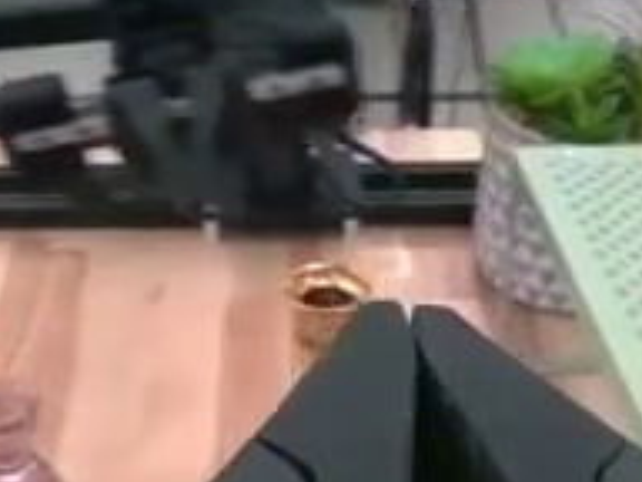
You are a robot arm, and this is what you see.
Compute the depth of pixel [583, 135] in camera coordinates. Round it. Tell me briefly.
It's 27 inches away.
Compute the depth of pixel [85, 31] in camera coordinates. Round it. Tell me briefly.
It's 44 inches away.
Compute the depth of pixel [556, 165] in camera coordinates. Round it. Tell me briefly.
It's 23 inches away.
